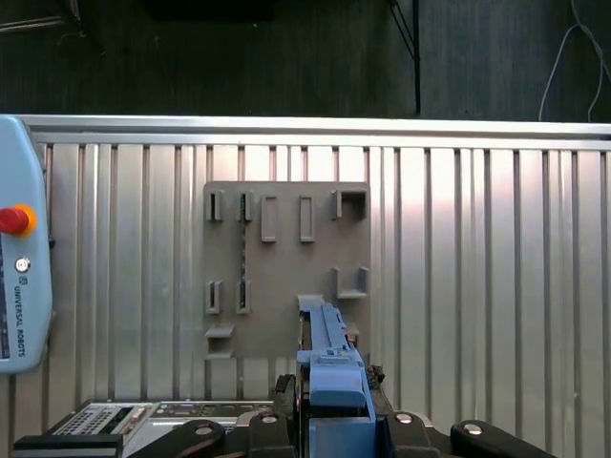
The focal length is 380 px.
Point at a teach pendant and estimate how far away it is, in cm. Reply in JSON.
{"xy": [18, 277], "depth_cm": 42.0}
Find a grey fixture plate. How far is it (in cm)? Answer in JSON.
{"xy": [287, 268], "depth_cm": 46.6}
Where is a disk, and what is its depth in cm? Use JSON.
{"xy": [328, 347], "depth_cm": 16.3}
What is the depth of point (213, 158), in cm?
47.1
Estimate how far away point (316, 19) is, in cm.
131.2
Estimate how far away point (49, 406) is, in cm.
45.9
